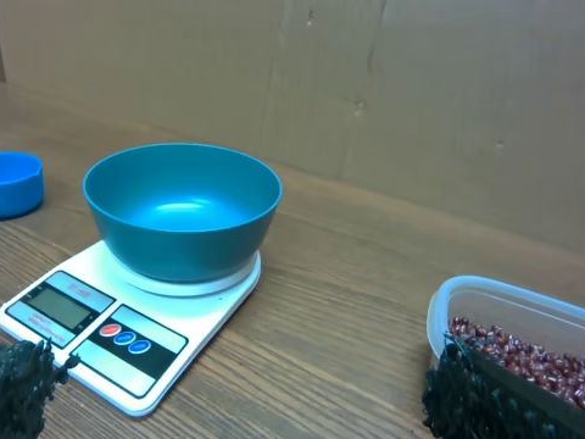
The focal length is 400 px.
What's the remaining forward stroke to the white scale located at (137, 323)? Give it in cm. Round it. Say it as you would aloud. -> Seventeen centimetres.
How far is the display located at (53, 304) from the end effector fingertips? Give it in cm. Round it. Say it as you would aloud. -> Twenty-seven centimetres.
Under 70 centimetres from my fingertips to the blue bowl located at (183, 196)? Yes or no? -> Yes.
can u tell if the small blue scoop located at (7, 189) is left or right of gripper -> Left.
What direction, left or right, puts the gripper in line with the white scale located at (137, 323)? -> Left.
